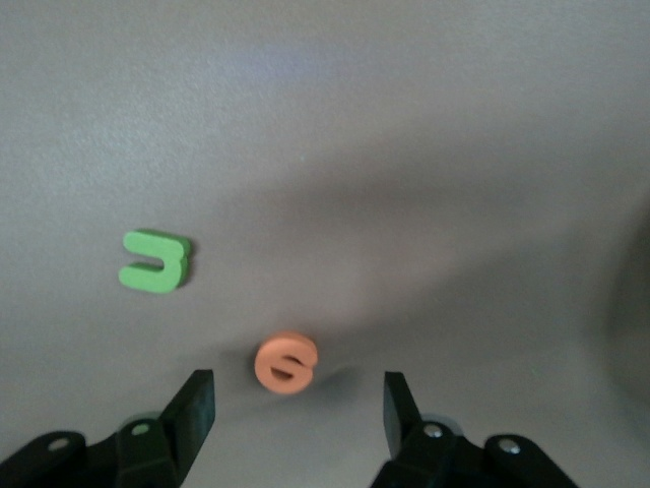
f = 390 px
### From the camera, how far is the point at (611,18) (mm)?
151 mm

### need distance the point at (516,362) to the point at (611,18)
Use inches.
5.7 in

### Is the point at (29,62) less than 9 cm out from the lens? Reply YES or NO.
NO

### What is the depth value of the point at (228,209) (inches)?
6.3 in

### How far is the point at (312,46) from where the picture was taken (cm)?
15.0 cm

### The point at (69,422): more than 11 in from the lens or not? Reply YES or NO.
NO

